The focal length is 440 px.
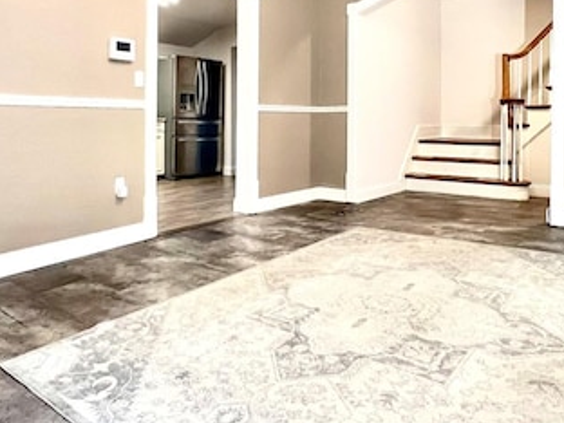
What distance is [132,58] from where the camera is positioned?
3097 millimetres

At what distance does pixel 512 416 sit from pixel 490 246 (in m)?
1.99

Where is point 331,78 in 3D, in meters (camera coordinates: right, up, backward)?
(0.57, 1.54, -4.86)

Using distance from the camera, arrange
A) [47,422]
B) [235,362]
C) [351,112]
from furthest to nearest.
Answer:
[351,112] > [235,362] > [47,422]

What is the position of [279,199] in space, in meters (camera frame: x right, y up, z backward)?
(-0.02, 0.17, -4.75)

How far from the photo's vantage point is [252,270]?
2781mm

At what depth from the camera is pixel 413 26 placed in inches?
230

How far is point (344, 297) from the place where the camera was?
238 centimetres

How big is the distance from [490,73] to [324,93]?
10.4ft

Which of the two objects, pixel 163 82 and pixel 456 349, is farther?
pixel 163 82

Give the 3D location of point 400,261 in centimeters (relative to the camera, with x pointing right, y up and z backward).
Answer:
(76, -28, -294)

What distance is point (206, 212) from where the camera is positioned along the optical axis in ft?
14.8

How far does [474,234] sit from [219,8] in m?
4.97

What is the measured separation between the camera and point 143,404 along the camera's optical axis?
1547 millimetres

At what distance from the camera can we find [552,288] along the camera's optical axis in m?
2.45

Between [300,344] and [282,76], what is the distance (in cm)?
329

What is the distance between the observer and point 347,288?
8.19 feet

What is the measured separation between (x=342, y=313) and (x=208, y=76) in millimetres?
6079

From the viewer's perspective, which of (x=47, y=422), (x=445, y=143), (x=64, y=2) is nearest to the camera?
(x=47, y=422)

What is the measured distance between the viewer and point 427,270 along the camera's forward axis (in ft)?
9.10

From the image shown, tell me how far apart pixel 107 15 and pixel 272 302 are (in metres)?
2.22

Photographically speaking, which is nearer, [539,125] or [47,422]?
[47,422]
